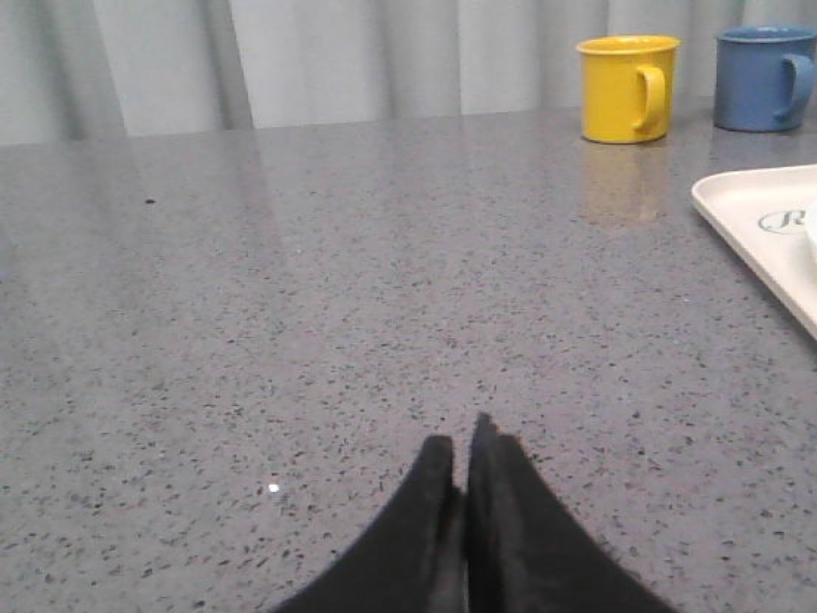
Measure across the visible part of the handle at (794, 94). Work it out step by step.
True size ≈ 4.2 cm
Endpoints: (792, 116), (800, 56)
Size in pixels = √((800 − 792)² + (116 − 56)²) = 61 px
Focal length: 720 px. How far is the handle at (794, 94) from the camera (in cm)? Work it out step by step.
Distance = focal length × true size / size in pixels = 720 × 4.2 / 61 = 49.6 cm
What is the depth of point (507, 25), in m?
0.66
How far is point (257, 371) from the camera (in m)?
0.29
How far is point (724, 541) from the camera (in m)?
0.19
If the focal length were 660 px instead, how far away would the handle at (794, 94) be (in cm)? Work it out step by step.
Distance = focal length × true size / size in pixels = 660 × 4.2 / 61 = 45.4 cm
